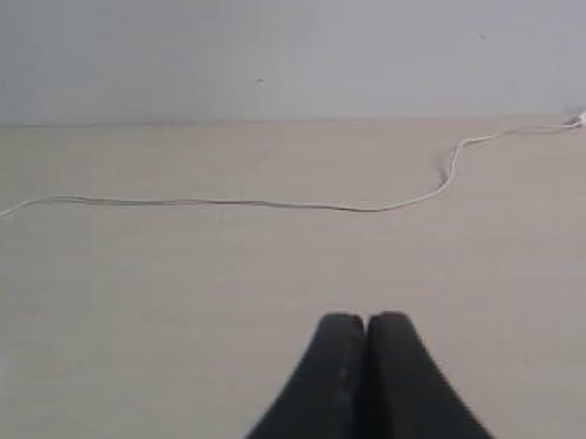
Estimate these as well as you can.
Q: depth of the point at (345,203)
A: 58.5 cm
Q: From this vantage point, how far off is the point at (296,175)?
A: 63.2 cm
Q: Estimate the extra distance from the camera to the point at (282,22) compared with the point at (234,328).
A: 21.6 cm
